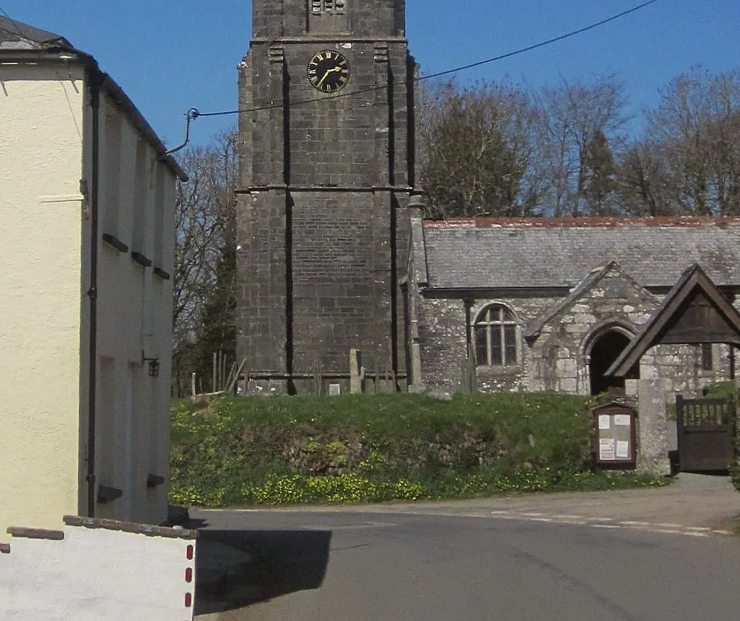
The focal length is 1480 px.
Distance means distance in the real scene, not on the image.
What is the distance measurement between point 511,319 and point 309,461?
14.7 metres

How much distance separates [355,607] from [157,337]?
6.12 m

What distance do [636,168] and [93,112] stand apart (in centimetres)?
5837

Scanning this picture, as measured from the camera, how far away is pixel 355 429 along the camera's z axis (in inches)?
1333

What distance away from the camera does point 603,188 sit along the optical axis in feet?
233

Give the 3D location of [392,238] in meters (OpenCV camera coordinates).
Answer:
(0.75, -2.45, 50.22)

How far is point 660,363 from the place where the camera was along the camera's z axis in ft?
110

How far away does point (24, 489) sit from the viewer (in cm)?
1312

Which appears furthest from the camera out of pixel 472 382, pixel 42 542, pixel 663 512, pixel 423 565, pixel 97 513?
pixel 472 382

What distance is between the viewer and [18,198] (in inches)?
522

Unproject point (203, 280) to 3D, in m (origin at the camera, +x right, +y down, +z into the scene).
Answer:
(-6.84, -1.24, 60.44)

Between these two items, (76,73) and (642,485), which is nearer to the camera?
(76,73)

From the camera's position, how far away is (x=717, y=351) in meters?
43.4

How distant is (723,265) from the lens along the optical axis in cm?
4673

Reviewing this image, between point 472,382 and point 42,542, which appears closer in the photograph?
point 42,542

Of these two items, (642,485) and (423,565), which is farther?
(642,485)

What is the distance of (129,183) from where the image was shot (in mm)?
16489

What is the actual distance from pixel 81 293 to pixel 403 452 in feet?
68.7

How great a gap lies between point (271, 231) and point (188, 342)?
12864mm

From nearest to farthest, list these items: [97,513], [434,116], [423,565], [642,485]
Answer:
[97,513], [423,565], [642,485], [434,116]

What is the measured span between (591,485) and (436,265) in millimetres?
15430

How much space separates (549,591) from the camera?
14.6 m

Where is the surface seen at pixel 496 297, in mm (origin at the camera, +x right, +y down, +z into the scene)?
(3954, -412, 46719)
